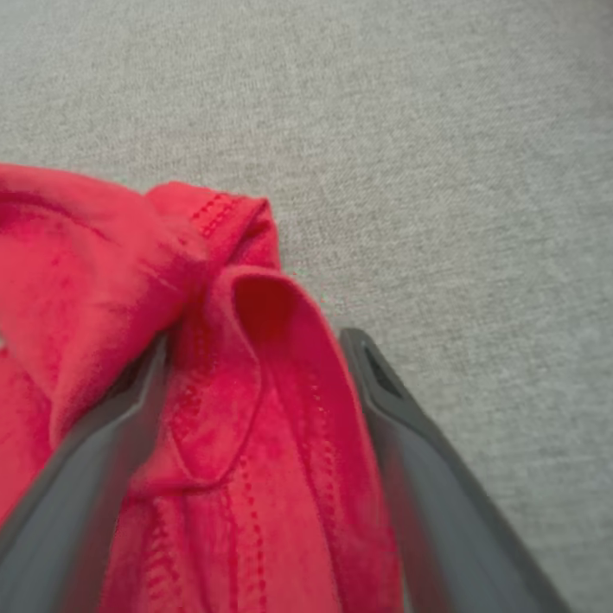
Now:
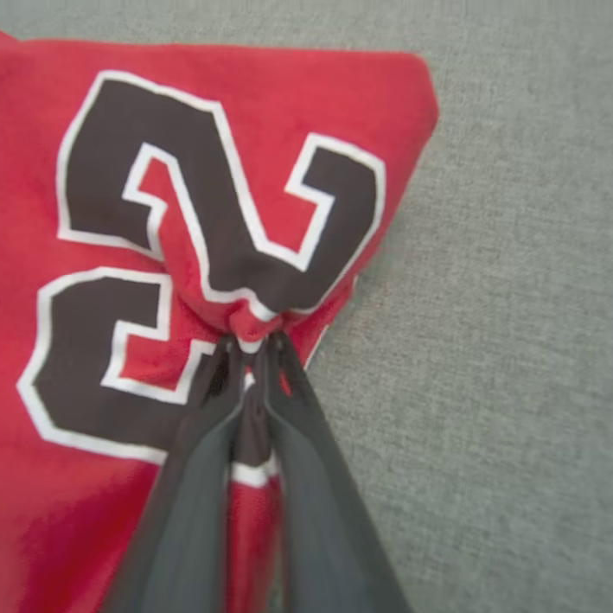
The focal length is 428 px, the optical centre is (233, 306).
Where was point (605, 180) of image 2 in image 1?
[142, 112]
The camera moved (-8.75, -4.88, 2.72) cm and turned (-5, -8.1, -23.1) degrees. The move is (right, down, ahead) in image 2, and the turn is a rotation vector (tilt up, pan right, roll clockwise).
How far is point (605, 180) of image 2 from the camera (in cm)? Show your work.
Same point in image 1: (142, 112)
Lens distortion: too large to triangulate
Estimated depth ≈ 12.0 cm
